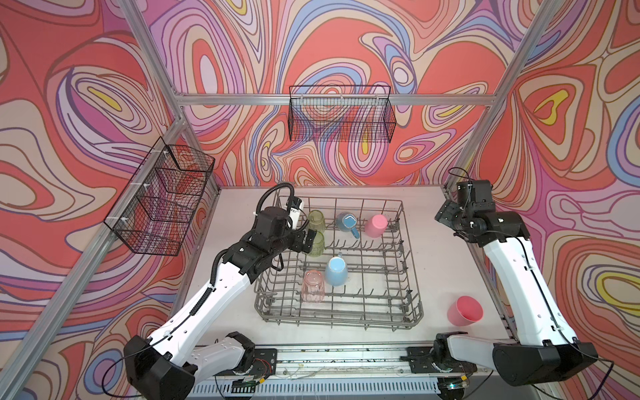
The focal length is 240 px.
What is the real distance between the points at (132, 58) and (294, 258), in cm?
80.5
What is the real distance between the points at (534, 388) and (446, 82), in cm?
103.1
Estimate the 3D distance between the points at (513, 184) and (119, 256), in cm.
126.9
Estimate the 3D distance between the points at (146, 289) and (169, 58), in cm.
76.7
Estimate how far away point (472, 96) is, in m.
0.940
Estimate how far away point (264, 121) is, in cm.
101.4
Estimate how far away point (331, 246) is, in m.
0.942
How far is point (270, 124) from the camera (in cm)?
102.9
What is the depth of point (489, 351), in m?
0.498
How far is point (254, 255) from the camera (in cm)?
51.0
